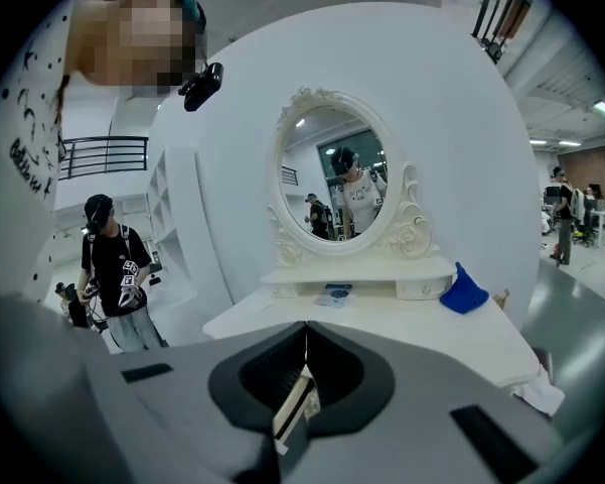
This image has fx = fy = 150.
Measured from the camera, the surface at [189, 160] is 965 mm away.
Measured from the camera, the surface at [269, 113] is 623 mm away.
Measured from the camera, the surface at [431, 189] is 399 mm away.
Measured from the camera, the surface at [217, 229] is 1029 mm away.
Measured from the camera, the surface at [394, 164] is 433 mm away.
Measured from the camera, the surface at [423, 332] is 273 mm away.
